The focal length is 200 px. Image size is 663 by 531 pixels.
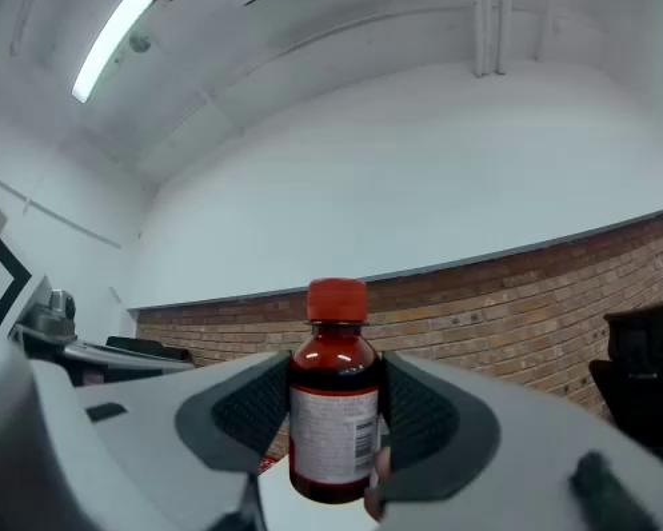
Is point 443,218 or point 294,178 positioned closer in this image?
point 443,218

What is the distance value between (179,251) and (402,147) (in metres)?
1.831

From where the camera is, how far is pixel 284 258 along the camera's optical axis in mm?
1021

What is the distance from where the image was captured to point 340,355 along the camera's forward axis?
9.7 cm

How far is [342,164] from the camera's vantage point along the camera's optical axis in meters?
1.084

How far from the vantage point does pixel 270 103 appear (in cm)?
154.2

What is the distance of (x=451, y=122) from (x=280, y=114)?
150.6cm

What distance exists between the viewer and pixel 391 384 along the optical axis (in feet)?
0.310

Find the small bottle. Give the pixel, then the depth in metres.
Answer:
(332, 414), 0.086 metres

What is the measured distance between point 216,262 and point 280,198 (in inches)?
23.34

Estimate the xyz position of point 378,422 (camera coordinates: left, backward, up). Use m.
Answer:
(-0.026, -0.097, -0.089)

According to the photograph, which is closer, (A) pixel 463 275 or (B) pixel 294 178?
(A) pixel 463 275

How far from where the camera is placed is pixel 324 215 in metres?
1.010

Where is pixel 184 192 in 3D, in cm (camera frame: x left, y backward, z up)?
(159.3, -183.2, 76.8)

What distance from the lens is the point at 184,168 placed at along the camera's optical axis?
2117 millimetres

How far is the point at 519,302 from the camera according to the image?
667mm

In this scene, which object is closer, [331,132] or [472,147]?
[472,147]

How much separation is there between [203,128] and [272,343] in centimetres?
225.2
